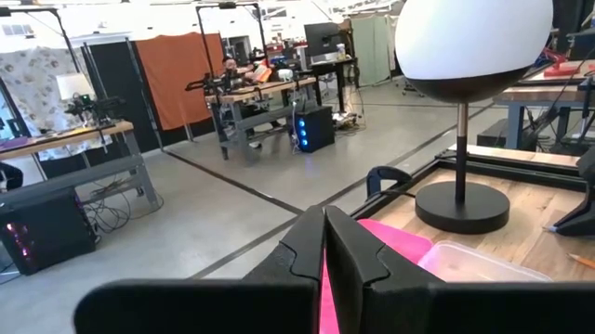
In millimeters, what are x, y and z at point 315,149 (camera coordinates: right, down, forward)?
(205, -247, 3866)

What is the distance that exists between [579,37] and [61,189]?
4107mm

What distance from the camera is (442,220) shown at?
0.506 meters

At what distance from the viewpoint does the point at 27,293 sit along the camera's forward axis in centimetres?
196.4

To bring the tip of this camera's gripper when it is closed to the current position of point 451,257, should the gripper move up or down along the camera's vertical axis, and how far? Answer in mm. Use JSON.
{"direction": "down", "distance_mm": 103}

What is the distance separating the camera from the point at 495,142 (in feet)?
6.773

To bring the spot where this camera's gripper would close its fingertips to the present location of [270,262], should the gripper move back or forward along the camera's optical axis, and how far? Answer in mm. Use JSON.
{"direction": "back", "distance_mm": 43}

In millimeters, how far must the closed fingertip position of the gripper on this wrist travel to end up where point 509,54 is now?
424

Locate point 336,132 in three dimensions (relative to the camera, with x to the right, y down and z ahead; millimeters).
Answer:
(547, -554, 4522)

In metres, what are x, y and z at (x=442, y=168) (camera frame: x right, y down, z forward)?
(0.354, -0.002, 0.742)

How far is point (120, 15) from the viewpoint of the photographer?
12.820ft

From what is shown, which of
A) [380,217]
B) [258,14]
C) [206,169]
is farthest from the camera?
[258,14]

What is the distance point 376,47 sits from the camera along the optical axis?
17.965ft

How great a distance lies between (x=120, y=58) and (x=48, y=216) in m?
2.578

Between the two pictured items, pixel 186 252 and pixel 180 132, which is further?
pixel 180 132

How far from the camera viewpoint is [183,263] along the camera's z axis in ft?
6.615

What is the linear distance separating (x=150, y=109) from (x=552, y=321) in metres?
4.778

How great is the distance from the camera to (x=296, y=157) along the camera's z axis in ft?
12.217

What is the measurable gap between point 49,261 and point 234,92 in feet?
7.389

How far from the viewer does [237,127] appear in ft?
11.755

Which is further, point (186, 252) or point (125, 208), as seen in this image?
point (125, 208)

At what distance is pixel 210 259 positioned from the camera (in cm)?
201.3

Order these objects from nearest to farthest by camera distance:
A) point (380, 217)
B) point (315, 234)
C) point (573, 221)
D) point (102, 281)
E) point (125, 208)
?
point (315, 234)
point (573, 221)
point (380, 217)
point (102, 281)
point (125, 208)

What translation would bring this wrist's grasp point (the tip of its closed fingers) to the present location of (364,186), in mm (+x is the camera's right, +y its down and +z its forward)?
(575, 141, 2594)

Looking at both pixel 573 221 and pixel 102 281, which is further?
pixel 102 281

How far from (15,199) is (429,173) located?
280.9 centimetres

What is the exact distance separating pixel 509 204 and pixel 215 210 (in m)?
2.473
